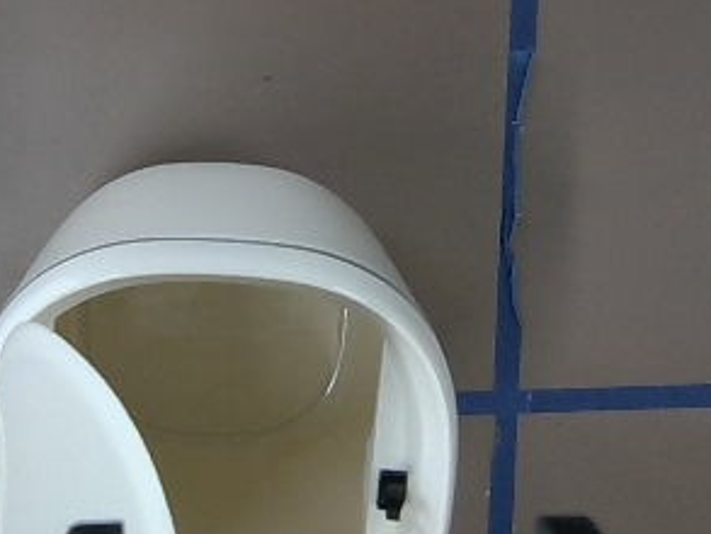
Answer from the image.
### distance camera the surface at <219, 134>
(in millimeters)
406

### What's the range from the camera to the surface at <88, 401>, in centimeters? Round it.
26

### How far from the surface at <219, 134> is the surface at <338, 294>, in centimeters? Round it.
14

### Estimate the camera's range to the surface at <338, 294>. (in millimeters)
284

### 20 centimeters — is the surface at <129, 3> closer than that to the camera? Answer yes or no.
No

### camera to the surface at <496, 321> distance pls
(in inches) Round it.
17

